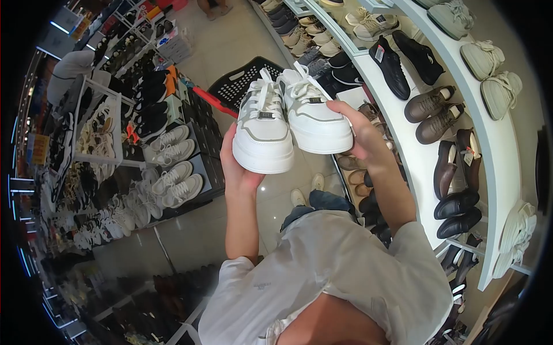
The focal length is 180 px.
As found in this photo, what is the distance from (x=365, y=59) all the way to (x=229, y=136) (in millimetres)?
681

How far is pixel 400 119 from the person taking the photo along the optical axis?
56.6cm

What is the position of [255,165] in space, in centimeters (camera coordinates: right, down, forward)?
(-3.2, -0.7, 25.4)

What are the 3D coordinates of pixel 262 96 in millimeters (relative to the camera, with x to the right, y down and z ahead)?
(-27, -126, 284)

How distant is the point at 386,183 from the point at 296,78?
0.258m

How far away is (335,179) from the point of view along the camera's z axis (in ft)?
4.597

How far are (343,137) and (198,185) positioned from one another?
815mm

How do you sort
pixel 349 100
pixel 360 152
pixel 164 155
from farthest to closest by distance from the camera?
pixel 349 100 → pixel 164 155 → pixel 360 152

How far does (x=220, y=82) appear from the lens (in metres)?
0.938

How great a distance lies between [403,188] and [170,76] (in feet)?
4.315

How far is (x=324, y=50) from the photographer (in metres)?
0.987

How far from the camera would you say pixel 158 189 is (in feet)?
2.560

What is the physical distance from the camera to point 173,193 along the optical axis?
31.07 inches

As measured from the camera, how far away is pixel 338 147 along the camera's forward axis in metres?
0.245

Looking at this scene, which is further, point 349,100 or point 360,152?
point 349,100

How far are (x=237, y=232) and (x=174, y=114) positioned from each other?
33.12 inches

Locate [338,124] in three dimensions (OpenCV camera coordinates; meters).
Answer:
(0.085, -0.066, 0.237)

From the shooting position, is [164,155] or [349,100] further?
[349,100]

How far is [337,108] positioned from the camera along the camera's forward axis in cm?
25.5

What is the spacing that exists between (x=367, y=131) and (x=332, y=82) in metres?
0.980

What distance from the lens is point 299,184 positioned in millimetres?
1445

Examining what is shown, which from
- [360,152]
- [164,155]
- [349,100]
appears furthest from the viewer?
[349,100]
